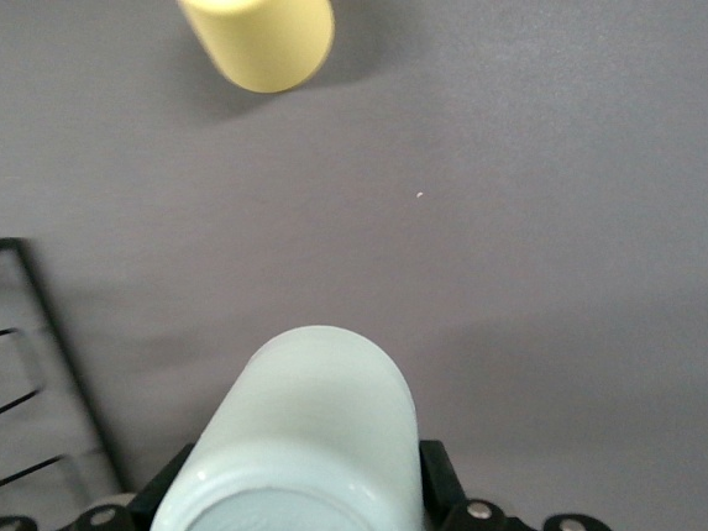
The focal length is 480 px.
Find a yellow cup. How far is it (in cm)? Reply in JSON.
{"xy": [266, 46], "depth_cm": 23.6}
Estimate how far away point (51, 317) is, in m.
0.307
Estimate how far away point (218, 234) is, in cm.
29.4
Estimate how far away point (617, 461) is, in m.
0.295
